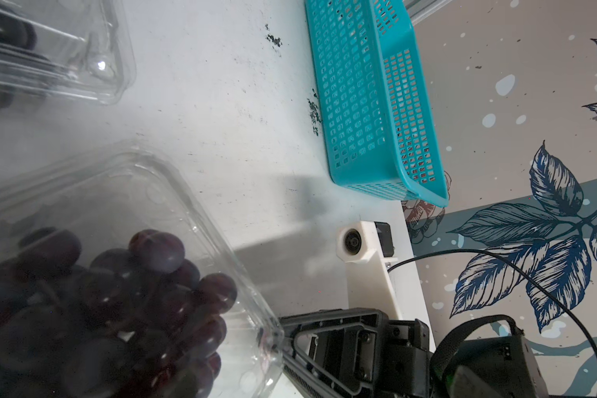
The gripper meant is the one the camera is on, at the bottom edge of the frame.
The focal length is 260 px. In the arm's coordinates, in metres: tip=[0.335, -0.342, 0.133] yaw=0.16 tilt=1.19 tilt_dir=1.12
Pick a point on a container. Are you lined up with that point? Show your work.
Container: at (116, 191)
Going straight down, the gripper lands at: (163, 367)
Gap right in the image ≈ -0.048 m
Gap up in the image ≈ 0.090 m
Image right, in the arm's axes = (cos(yaw), sin(yaw)) = (cos(0.16), sin(0.16)) = (0.987, 0.159)
Image up, in the arm's axes = (-sin(yaw), cos(yaw)) = (-0.159, 0.987)
Move = gap right × image right + gap up × image up = -0.048 × (0.987, 0.159) + 0.090 × (-0.159, 0.987) = (-0.062, 0.081) m
Target = tip + move = (0.335, -0.342) + (-0.062, 0.081) = (0.273, -0.261) m
Length of the move = √((-0.062)² + 0.081²) = 0.102 m
Lined up (within 0.02 m)? 0.102 ≥ 0.02, so no
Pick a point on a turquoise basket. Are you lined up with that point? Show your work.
Turquoise basket: at (382, 144)
Going straight down, the gripper lands at: (163, 367)
Gap right in the image ≈ 0.142 m
Gap up in the image ≈ 0.204 m
Image right, in the arm's axes = (cos(yaw), sin(yaw)) = (cos(0.16), sin(0.16)) = (0.987, 0.159)
Image up, in the arm's axes = (-sin(yaw), cos(yaw)) = (-0.159, 0.987)
Move = gap right × image right + gap up × image up = 0.142 × (0.987, 0.159) + 0.204 × (-0.159, 0.987) = (0.108, 0.224) m
Target = tip + move = (0.335, -0.342) + (0.108, 0.224) = (0.443, -0.118) m
Length of the move = √(0.108² + 0.224²) = 0.249 m
Lined up (within 0.02 m)? 0.249 ≥ 0.02, so no
